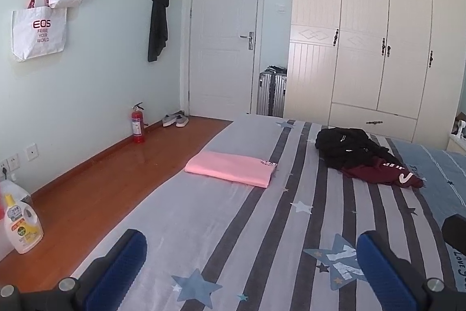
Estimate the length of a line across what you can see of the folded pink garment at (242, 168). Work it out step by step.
True size ~ 30.4 cm
Endpoints: (191, 158), (270, 175)
Size in the image = sqrt((270 - 191)**2 + (175 - 158)**2) = 81 px
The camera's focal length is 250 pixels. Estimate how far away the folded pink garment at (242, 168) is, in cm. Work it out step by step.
Distance from the camera = focal length * true size / size in the image = 250 * 30.4 / 81 = 93.8 cm
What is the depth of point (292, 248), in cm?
60.2
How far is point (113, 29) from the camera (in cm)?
166.5
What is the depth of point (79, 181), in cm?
156.4
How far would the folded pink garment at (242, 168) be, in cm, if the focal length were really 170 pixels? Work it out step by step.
Distance from the camera = focal length * true size / size in the image = 170 * 30.4 / 81 = 63.8 cm
